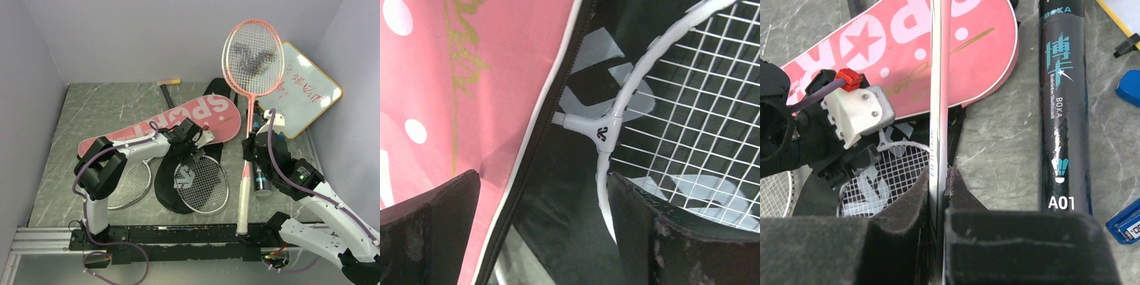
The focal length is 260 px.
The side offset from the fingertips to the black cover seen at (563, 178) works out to 13mm to the right.
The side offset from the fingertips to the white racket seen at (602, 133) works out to 34mm to the right.
